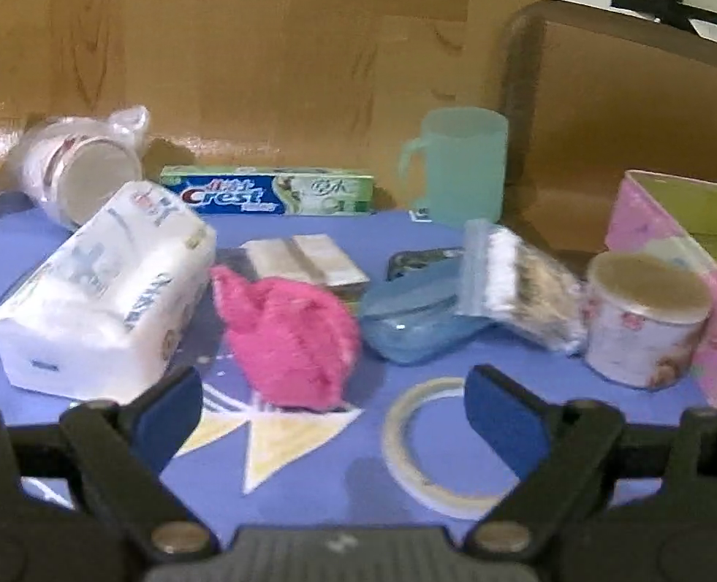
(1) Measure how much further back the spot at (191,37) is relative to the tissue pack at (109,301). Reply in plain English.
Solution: About 0.229m.
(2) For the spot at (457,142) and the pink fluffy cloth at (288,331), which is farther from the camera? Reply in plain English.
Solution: The spot at (457,142) lies farther out.
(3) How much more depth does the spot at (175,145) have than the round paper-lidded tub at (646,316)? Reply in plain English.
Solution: 0.262m more distance.
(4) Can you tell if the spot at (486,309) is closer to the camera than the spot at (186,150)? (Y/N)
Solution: Y.
